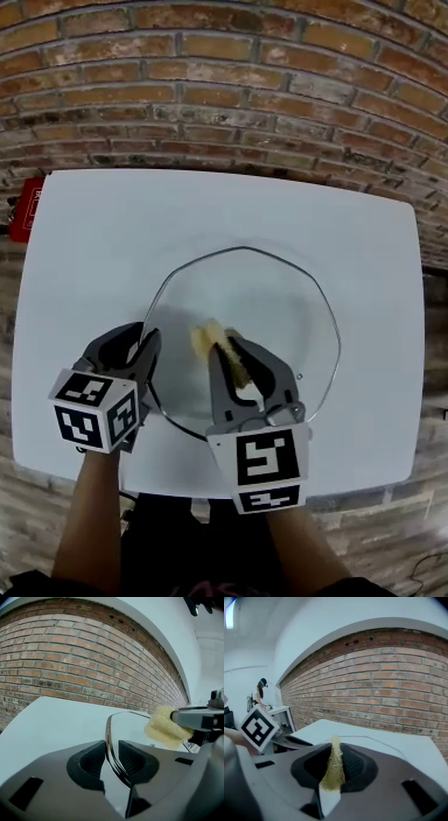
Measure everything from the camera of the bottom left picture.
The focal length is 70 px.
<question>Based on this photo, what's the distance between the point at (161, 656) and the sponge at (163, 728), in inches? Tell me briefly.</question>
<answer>roughly 31.9in</answer>
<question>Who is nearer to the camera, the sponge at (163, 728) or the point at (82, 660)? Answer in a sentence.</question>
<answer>The sponge at (163, 728) is closer to the camera.</answer>
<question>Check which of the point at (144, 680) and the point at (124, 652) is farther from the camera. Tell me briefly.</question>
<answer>The point at (144, 680).</answer>
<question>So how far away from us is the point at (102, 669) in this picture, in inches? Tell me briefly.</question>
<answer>Close to 15.6in.</answer>
